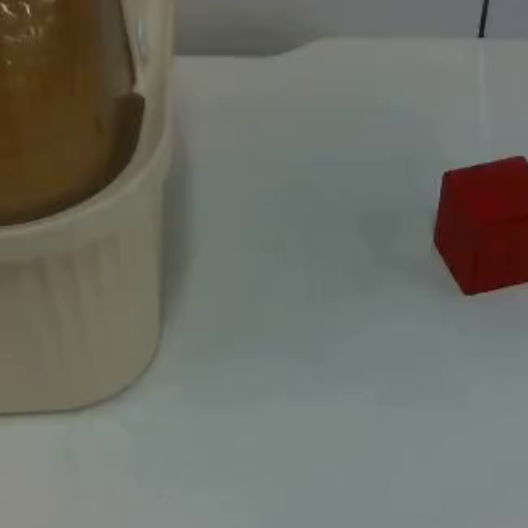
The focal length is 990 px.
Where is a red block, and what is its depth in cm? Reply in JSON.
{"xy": [499, 216], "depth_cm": 52.0}
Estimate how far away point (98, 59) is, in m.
0.421
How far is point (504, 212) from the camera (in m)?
0.522
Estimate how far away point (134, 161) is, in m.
0.424
